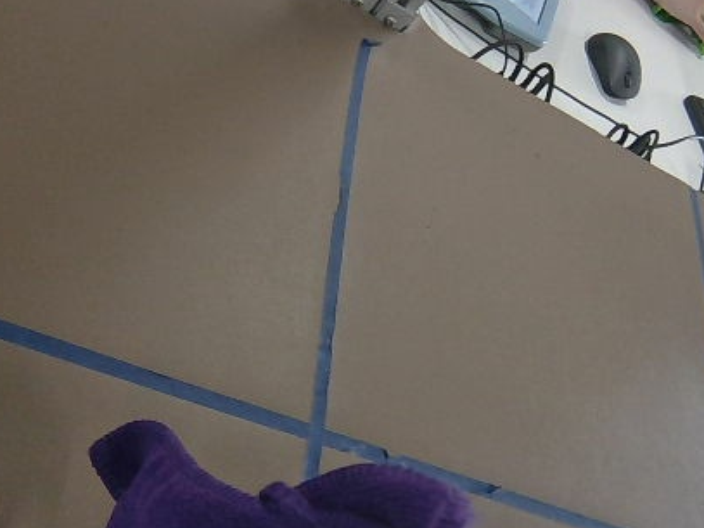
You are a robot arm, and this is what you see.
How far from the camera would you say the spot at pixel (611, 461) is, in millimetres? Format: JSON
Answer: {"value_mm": 589}
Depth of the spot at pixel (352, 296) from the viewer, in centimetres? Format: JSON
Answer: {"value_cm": 52.9}
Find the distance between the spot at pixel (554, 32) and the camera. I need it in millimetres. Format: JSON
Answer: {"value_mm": 1058}
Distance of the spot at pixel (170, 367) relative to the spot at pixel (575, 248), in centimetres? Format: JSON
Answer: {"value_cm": 38.7}
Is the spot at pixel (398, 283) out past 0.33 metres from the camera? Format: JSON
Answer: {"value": true}
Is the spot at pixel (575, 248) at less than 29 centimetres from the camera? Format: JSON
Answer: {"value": false}
